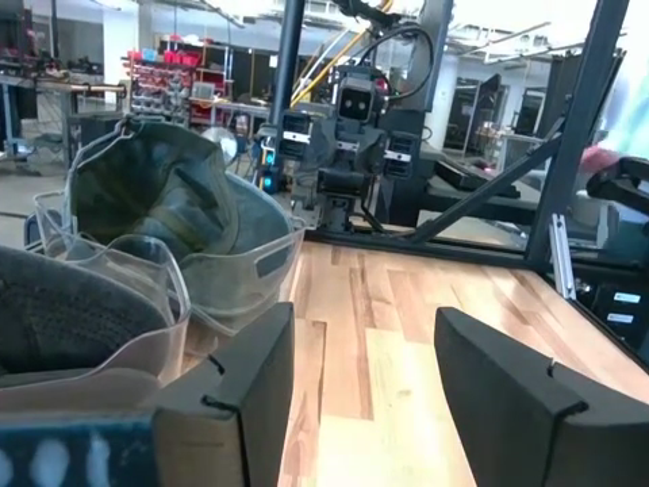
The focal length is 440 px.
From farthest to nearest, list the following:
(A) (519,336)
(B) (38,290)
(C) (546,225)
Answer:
1. (C) (546,225)
2. (A) (519,336)
3. (B) (38,290)

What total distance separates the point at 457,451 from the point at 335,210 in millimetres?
479

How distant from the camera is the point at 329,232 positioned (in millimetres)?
788

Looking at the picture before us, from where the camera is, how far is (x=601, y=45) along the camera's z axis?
0.719 m

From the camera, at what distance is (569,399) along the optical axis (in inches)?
2.46

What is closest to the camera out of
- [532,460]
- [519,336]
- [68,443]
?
[68,443]

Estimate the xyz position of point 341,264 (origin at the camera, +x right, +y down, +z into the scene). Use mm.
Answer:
(28, 34, 718)

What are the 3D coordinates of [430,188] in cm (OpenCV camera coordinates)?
(27.0, -13.9, 110.9)

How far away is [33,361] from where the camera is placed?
0.847ft

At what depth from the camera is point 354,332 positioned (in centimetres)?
51.7

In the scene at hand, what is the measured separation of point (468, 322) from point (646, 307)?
0.963 m

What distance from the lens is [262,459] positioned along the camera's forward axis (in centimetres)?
7.0

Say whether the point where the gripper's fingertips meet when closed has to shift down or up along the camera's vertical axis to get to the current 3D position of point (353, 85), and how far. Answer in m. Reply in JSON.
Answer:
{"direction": "up", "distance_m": 0.235}

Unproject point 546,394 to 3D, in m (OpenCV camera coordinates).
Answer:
(0.033, 0.023, 0.065)

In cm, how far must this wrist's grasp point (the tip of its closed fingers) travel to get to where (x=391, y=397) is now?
32.9

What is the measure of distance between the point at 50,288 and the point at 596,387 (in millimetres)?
264

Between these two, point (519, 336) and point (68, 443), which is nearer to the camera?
point (68, 443)

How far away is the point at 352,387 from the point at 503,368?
1.181 ft

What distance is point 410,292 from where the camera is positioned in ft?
2.144

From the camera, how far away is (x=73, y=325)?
0.265 metres

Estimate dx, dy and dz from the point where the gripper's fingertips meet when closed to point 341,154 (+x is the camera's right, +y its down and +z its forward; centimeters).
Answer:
(1.1, -14.0, 48.8)

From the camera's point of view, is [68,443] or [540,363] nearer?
[68,443]

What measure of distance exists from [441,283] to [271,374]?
67.0cm

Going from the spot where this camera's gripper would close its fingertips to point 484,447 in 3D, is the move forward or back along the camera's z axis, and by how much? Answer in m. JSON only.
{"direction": "back", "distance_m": 0.028}

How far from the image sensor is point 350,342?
1.616 ft

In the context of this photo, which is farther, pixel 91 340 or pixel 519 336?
pixel 519 336

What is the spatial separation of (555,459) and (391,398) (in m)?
0.365
